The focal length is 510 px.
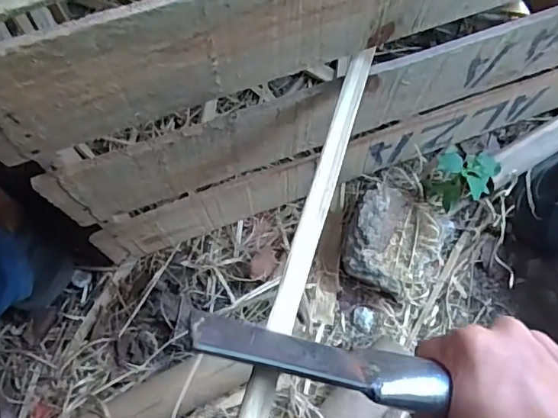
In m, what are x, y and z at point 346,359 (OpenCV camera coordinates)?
(0.035, 0.079, 0.267)

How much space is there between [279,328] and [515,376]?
122 mm

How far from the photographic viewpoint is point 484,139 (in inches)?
23.43

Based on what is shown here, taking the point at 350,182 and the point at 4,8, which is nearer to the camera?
the point at 4,8

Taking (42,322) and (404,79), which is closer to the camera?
(404,79)

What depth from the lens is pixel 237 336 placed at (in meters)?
0.247

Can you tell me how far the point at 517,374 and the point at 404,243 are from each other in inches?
10.48

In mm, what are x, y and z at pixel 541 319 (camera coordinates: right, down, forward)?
(270, 113, 525)

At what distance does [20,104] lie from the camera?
10.19 inches

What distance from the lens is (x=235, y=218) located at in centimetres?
55.4

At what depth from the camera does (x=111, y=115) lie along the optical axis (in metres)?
0.296

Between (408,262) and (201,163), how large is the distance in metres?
0.242

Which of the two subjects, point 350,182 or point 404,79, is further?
point 350,182

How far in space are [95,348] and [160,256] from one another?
11.1cm

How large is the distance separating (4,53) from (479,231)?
471mm

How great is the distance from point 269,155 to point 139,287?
21.3 centimetres

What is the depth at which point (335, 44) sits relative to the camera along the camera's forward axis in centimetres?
32.0

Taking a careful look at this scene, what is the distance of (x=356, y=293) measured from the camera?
0.523 meters

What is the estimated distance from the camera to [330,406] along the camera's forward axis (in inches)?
17.96

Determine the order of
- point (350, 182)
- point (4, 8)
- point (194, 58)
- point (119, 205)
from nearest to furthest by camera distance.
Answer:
point (4, 8), point (194, 58), point (119, 205), point (350, 182)

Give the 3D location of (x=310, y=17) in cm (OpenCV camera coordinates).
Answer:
(1.8, -10.8, 28.6)

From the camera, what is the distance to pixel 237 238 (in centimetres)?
54.9

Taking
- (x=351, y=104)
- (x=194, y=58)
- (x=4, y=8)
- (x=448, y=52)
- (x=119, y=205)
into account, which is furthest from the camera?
(x=119, y=205)
